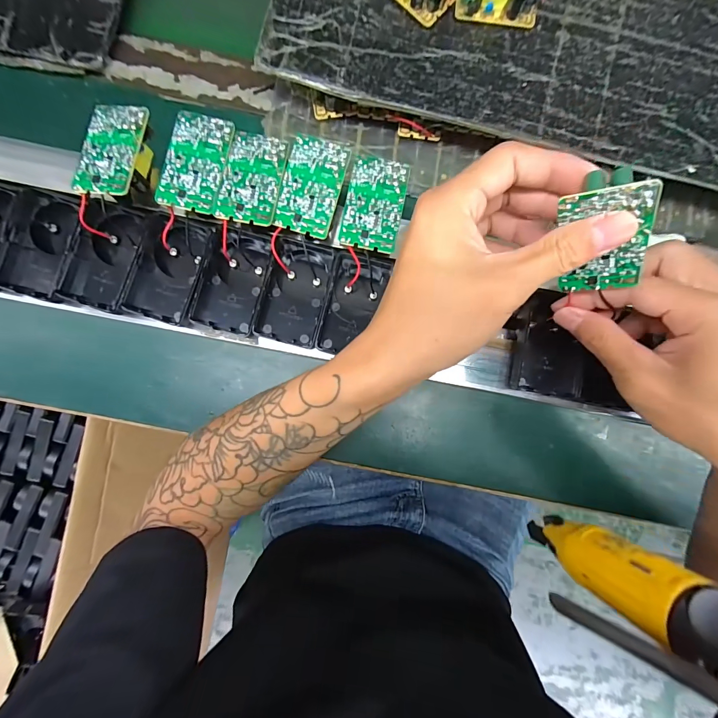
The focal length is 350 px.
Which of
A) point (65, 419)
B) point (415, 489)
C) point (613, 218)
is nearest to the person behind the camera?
point (613, 218)

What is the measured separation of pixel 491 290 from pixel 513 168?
0.200 ft

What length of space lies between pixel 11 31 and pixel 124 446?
14.83 inches

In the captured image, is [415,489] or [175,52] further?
[415,489]

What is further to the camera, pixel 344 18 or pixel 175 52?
pixel 175 52

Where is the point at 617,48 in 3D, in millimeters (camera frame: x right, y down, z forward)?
(208, -250, 280)

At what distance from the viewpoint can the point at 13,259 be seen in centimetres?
23.8

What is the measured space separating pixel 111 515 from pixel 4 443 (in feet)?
0.420

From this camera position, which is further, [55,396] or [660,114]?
[55,396]

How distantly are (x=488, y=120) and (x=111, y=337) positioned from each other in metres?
0.396

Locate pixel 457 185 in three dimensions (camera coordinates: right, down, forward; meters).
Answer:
(0.046, -0.082, 0.164)

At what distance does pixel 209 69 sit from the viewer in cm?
31.2

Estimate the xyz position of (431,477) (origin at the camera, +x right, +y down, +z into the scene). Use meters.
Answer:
(0.066, 0.108, 0.317)

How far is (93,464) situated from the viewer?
1.109 ft

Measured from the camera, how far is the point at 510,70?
0.276m

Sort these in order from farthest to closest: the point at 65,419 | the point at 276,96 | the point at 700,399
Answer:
the point at 65,419 > the point at 276,96 > the point at 700,399

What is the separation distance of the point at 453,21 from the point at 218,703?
1.582 feet

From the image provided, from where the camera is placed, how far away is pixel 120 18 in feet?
0.992

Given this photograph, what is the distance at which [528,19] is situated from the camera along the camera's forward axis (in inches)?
10.79

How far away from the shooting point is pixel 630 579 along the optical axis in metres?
0.161

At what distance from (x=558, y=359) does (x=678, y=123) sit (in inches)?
8.44

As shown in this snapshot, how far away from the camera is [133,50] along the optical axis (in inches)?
12.08

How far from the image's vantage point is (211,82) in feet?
1.024
